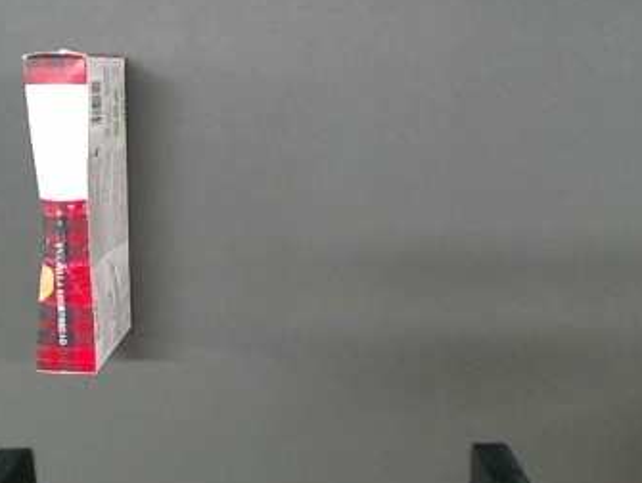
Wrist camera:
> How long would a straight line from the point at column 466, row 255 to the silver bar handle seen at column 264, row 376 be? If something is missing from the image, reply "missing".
missing
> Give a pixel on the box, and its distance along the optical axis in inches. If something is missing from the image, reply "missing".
column 79, row 211, 18 in
